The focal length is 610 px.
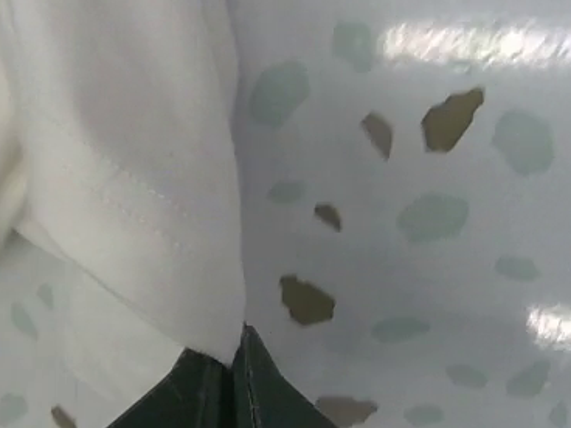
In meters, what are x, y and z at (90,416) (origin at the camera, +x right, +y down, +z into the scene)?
(-0.075, 0.077, 0.223)

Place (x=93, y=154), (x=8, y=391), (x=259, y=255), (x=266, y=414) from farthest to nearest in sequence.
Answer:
(x=8, y=391) → (x=259, y=255) → (x=93, y=154) → (x=266, y=414)

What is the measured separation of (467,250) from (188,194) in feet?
0.285

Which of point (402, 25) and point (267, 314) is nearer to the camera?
point (402, 25)

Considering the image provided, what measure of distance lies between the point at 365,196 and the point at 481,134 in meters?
0.036

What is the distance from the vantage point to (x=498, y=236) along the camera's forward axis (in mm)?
176

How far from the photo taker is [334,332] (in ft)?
0.631

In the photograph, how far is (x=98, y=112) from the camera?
5.01 inches

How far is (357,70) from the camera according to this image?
179 mm

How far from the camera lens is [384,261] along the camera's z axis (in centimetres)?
18.5

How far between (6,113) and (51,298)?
3.28 inches

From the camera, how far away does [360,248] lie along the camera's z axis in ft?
0.612

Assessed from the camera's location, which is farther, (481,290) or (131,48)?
(481,290)

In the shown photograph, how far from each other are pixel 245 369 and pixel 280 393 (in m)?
0.013

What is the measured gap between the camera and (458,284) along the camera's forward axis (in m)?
0.180

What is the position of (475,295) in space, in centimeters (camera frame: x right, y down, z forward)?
(5.5, 2.4, 18.0)

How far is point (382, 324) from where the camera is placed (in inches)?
7.41

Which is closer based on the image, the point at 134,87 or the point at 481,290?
the point at 134,87

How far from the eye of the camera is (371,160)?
0.182m

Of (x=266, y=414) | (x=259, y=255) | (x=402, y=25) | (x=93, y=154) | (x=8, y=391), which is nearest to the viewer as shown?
(x=266, y=414)

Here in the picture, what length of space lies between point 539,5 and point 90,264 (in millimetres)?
129

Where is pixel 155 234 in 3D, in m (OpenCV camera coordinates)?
(-0.027, 0.004, 0.127)

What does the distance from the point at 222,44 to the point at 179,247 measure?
6.9cm
